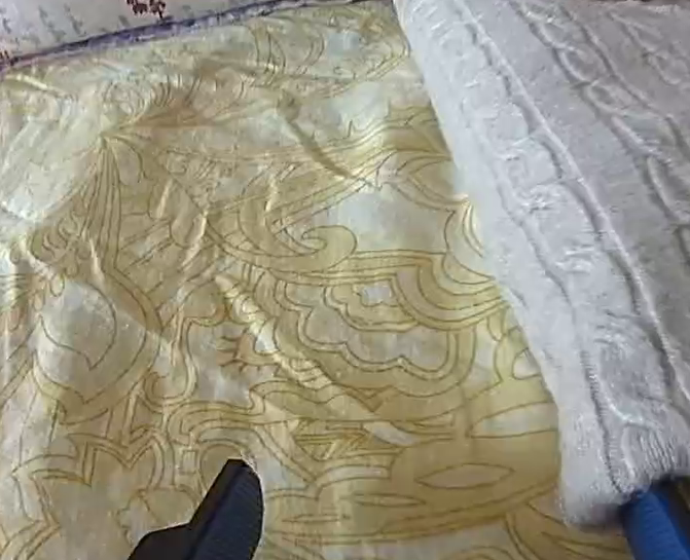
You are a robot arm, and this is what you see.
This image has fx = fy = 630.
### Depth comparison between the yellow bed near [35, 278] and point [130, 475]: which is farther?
The yellow bed near [35, 278].

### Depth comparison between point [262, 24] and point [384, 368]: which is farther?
Point [262, 24].

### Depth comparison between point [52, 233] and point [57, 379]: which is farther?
Point [52, 233].

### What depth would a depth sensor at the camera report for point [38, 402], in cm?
14.9cm.

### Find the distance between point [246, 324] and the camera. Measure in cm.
16.7cm.

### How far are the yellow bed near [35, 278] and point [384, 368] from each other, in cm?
11.1cm.

